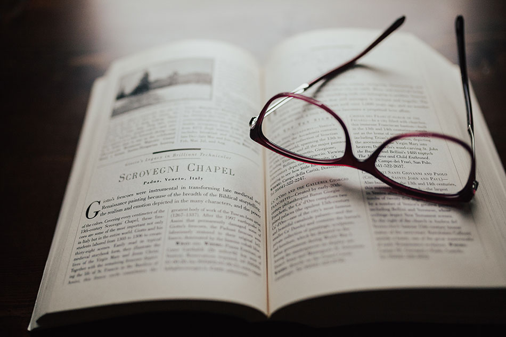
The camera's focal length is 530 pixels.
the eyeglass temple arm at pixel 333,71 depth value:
13.9 in.
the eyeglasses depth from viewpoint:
11.8 in.
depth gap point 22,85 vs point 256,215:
4.0 in.
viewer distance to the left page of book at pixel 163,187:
11.8 in.
